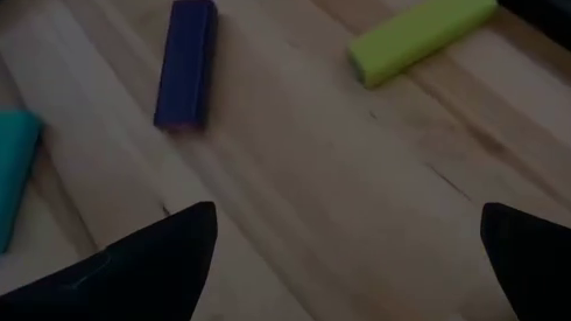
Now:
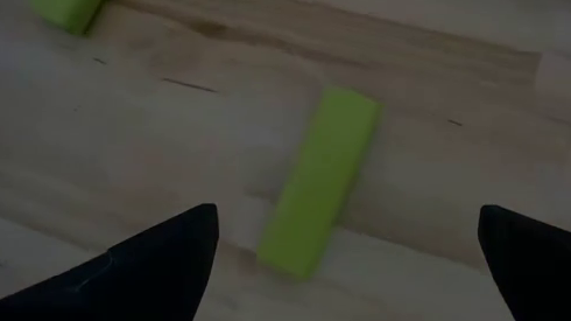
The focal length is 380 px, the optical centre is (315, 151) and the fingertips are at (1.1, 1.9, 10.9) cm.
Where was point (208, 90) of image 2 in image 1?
[461, 192]
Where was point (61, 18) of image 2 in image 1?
[370, 69]
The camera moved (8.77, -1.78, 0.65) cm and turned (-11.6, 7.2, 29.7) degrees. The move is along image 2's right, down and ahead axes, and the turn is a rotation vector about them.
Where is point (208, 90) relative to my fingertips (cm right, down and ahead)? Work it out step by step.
Same point in image 1: (461, 192)
Lens distortion: small
Without the rotation = (461, 192) rotated by (11.6, -7.2, -29.7) degrees = (394, 54)
Parallax in x = 394 − 208 = 186 px
Pixels from centre = 394 − 315 = 79 px
Depth = (focal length × move right − pixels from centre × move ahead) ÷ parallax = (380 × 8.77 − 79 × 0.65) ÷ 186 = (3332.6 − 51.35) ÷ 186 = 3281.25 ÷ 186 = 17.6 cm
Right of the camera = (x − centre x) × depth ÷ focal length = (208 − 315) × 17.6 ÷ 380 = -5.0 cm
Down from the camera = (y − centre y) × depth ÷ focal length = (90 − 151) × 17.6 ÷ 380 = -2.8 cm
Offset = (right, down, depth) − fingertips = (-5.0, -2.8, 17.6) − (1.1, 1.9, 10.9) = (-6.1, -4.7, 6.7) cm
Between the fingers? no
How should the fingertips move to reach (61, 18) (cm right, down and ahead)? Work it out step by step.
Same point in image 1: (370, 69)
Lens distortion: small
Without the rotation = (370, 69) rotated by (11.6, -7.2, -29.7) degrees = (255, -18)
Parallax in x = 255 − 61 = 194 px
Pixels from centre = 255 − 315 = -60 px
Depth = (focal length × move right − pixels from centre × move ahead) ÷ parallax = (380 × 8.77 − (-60) × 0.65) ÷ 194 = (3332.6 − (-39)) ÷ 194 = 3371.6 ÷ 194 = 17.4 cm
Right of the camera ≈ -11.8 cm
Down from the camera ≈ -6.2 cm
Offset = (right, down, depth) − fingertips = (-11.8, -6.2, 17.4) − (1.1, 1.9, 10.9) = (-12.9, -8.1, 6.5) cm
Between the fingers? no
